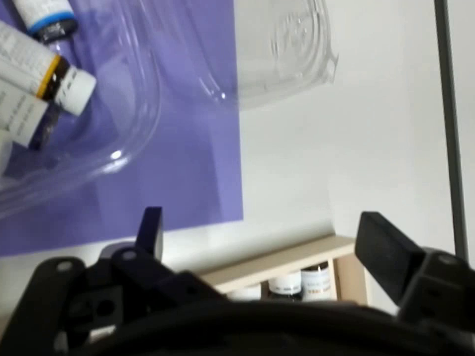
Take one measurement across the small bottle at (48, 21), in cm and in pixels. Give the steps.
Real size: about 2.4 cm
Edges: (23, 21), (76, 21)
Size in pixels = 76 - 23 = 53 px
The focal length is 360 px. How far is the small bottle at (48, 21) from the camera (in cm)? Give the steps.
Depth = focal length * real size / size in pixels = 360 * 2.4 / 53 = 16.3 cm
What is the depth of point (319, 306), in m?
0.10
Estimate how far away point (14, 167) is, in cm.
18.7
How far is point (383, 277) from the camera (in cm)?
13.9
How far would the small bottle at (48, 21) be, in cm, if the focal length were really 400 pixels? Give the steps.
Depth = focal length * real size / size in pixels = 400 * 2.4 / 53 = 18.1 cm
